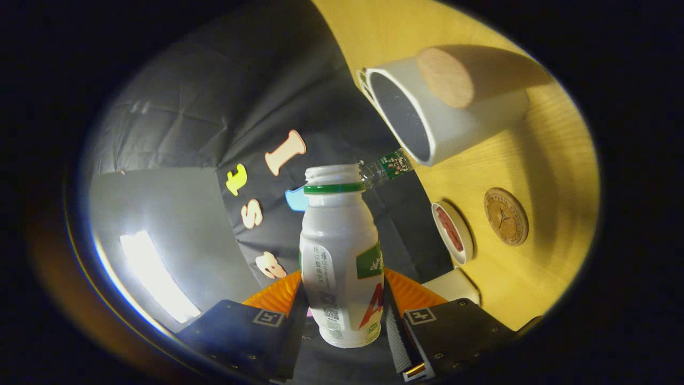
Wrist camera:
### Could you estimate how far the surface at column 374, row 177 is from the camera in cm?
37.6 cm

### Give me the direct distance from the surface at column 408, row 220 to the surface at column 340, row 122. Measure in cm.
60.7 cm

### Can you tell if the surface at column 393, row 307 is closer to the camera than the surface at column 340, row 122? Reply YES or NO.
YES

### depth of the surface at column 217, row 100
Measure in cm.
54.5 cm

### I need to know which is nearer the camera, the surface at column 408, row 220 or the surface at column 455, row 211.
the surface at column 455, row 211

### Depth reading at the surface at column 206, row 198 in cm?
114.7 cm

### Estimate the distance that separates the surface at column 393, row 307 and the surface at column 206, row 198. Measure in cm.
163.5 cm

